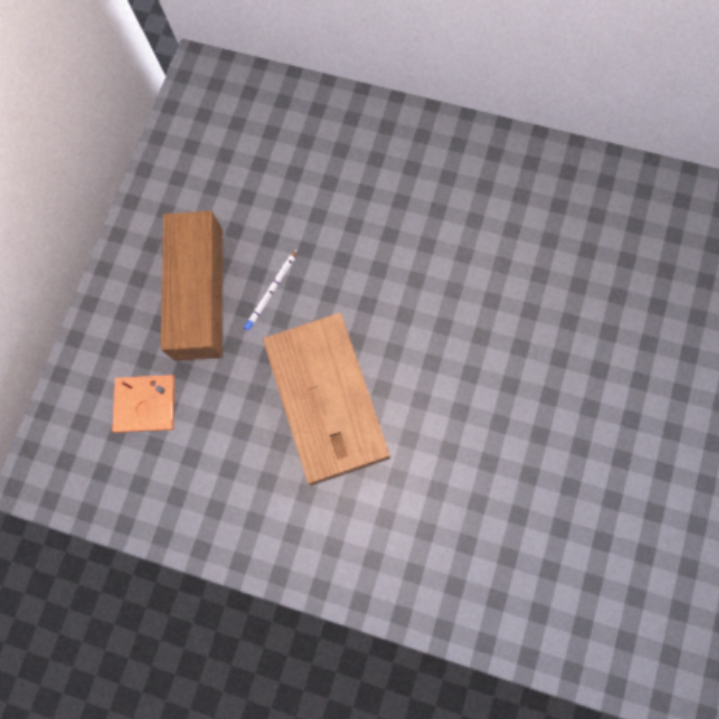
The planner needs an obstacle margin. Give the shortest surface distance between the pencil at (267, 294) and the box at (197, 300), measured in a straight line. ~1.3in.
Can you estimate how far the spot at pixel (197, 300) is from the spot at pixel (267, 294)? ~4.2in.
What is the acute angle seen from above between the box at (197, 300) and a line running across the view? ~87 degrees.
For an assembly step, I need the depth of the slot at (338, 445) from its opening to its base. ~0.6in.
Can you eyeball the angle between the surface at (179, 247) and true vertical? ~90 degrees.
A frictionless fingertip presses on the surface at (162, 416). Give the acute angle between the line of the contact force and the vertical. ~0 degrees.
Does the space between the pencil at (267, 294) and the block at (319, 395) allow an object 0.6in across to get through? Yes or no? Yes.
